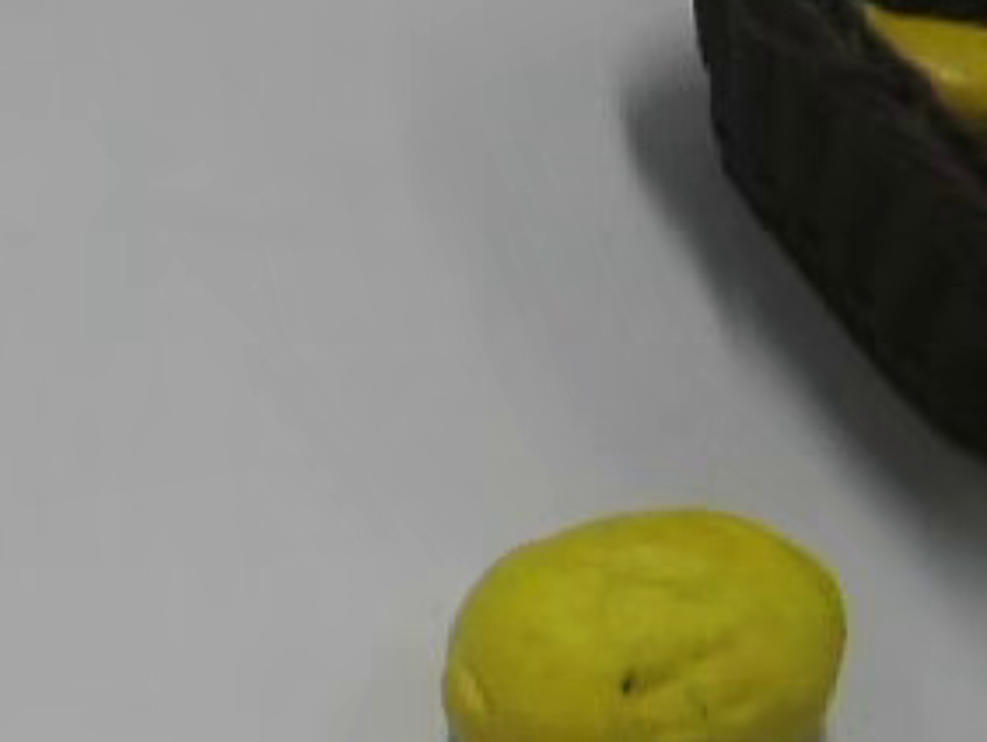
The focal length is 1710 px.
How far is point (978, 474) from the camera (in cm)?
41.9
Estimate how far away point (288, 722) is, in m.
0.382
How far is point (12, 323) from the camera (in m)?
0.454
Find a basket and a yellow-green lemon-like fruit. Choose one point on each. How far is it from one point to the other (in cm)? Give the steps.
Basket: at (960, 267), depth: about 36.3 cm
Yellow-green lemon-like fruit: at (649, 666), depth: about 32.5 cm
Difference in the image plane: about 10.8 cm
Depth difference = 36.3 - 32.5 = 3.8 cm
Distance = sqrt(difference in the image plane^2 + depth difference^2) = sqrt(10.8^2 + 3.8^2) = 11.4 cm
